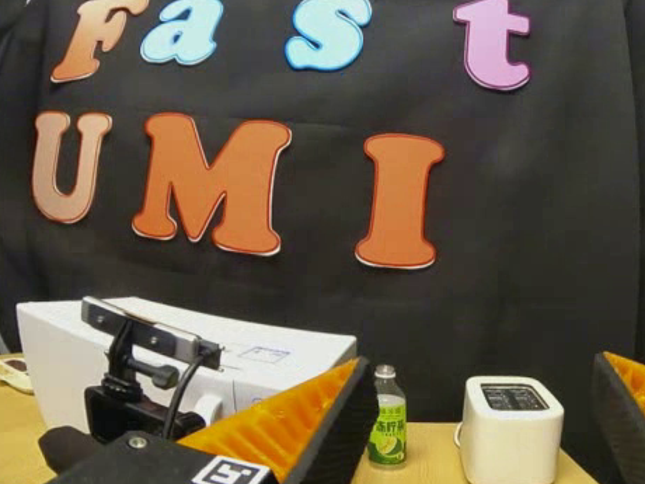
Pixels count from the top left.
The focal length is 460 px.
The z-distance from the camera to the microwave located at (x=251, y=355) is 21.2 in.
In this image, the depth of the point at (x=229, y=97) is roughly 37.4 in.
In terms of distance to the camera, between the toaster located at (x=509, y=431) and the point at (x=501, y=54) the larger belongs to the point at (x=501, y=54).
